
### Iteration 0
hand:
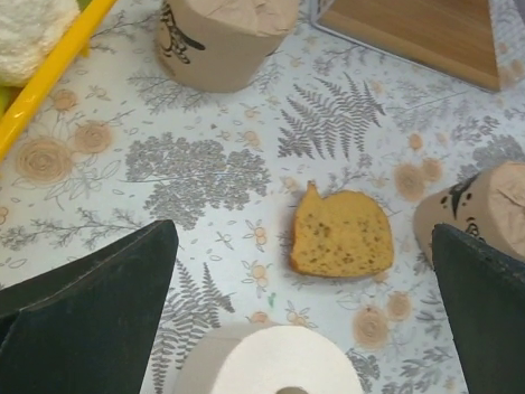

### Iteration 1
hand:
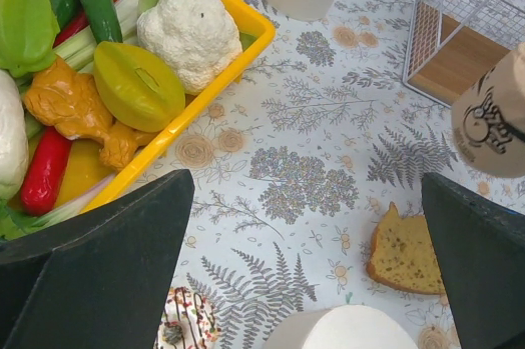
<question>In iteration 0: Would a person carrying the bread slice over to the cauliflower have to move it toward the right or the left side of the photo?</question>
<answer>Left.</answer>
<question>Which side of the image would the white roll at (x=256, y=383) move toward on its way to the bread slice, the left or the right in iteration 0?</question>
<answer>Right.</answer>
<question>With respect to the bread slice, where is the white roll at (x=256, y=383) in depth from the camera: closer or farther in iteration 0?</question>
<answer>Closer.</answer>
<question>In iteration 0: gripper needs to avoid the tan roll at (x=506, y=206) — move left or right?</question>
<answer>Left.</answer>
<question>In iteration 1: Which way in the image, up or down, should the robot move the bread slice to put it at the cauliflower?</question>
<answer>Up.</answer>
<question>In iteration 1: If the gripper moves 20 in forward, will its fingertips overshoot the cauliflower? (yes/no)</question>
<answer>Yes.</answer>
